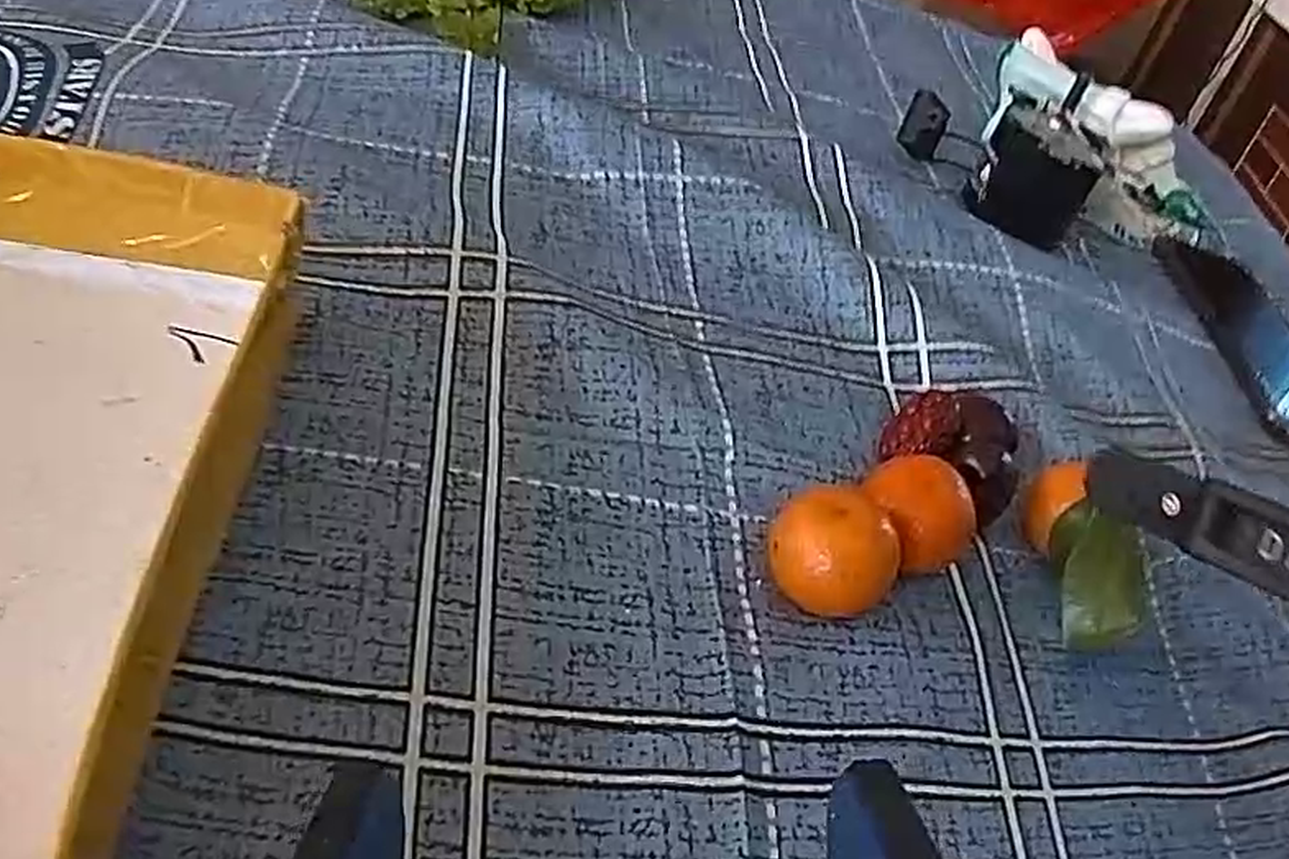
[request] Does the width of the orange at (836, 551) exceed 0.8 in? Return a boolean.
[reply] true
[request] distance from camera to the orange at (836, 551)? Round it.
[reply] Estimated at 0.26 m.
